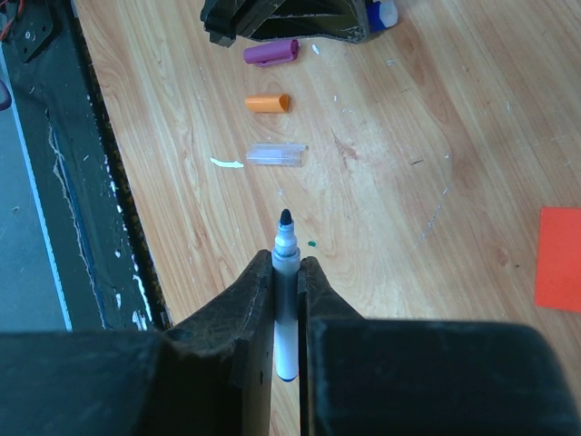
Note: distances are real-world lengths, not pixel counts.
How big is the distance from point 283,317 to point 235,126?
20.5 centimetres

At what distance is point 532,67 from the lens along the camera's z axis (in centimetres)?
19.9

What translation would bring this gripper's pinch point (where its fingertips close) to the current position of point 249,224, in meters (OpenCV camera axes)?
(-0.030, -0.012, 0.145)

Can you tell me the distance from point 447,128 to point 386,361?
0.710ft

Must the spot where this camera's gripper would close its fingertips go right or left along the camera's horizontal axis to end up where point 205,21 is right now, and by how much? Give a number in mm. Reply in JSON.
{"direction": "left", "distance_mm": 38}

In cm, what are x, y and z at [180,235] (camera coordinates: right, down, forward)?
(-9.3, 1.5, 33.2)

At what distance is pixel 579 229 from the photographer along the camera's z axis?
0.590 feet

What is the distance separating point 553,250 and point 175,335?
0.615ft

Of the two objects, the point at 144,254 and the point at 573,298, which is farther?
the point at 144,254

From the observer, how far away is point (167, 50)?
335 mm

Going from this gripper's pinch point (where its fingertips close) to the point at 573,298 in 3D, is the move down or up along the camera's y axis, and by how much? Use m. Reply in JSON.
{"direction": "down", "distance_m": 0.022}

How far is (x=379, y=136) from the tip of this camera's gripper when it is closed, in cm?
12.8

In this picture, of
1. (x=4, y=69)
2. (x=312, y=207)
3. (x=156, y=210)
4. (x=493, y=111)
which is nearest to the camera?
(x=493, y=111)

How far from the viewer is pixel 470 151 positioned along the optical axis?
0.215 m

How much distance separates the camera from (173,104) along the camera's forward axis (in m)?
0.333

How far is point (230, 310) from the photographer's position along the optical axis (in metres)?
0.091

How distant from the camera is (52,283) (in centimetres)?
42.8

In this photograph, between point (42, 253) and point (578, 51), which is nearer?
point (578, 51)

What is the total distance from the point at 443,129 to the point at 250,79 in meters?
0.147

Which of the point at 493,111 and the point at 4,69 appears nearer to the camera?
the point at 493,111

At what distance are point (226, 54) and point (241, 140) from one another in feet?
0.226

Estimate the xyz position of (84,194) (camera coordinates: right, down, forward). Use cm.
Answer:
(-20.7, -2.3, 39.7)

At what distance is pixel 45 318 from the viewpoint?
1.433 feet

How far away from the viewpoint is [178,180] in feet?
1.088

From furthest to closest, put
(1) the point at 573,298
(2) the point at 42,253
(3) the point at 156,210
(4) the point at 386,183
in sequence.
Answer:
(2) the point at 42,253 → (3) the point at 156,210 → (4) the point at 386,183 → (1) the point at 573,298

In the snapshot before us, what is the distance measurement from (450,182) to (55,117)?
15.91 inches

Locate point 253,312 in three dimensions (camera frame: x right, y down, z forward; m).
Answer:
(-0.008, 0.022, 0.090)
